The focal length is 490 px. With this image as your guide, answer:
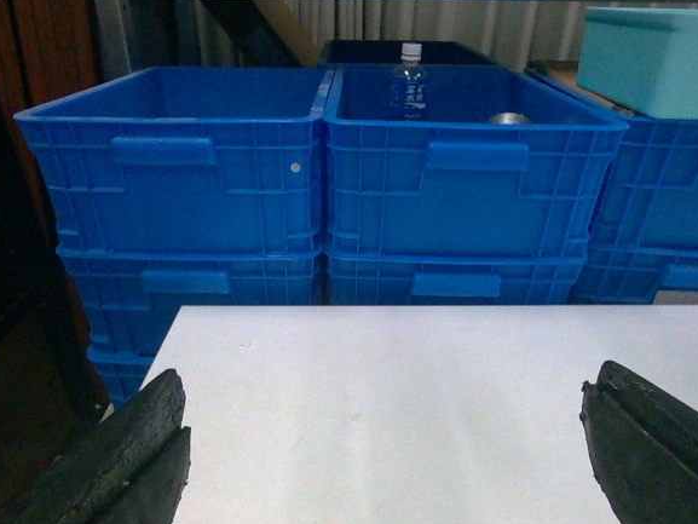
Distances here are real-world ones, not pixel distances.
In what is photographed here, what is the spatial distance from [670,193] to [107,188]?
634 mm

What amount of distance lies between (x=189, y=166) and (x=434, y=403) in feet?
1.12

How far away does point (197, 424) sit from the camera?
0.42 meters

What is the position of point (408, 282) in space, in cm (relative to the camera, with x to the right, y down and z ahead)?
(7.1, 2.5, 58.8)

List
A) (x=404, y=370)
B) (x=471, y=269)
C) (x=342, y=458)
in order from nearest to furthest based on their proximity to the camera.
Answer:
(x=342, y=458), (x=404, y=370), (x=471, y=269)

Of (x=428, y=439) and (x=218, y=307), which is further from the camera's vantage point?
(x=218, y=307)

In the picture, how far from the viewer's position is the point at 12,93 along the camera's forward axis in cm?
83.5

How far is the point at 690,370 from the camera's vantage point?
0.49 m

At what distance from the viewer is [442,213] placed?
546 millimetres

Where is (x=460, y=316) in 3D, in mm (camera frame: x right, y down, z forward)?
(128, 63, 561)

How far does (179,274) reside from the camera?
567 mm

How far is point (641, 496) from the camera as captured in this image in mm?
83

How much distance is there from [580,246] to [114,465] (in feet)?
1.91

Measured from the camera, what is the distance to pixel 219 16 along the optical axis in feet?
4.10

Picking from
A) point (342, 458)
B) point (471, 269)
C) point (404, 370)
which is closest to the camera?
point (342, 458)

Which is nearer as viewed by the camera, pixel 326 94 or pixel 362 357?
pixel 362 357

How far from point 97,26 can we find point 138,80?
5.22 inches

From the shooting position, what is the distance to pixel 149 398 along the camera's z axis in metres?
0.09

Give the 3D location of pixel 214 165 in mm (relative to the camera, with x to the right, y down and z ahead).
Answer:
(-138, -99, 506)

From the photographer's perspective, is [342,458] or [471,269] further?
[471,269]

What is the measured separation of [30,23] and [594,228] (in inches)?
36.44

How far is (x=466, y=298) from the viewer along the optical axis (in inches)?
23.67

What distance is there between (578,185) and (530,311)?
0.15 meters
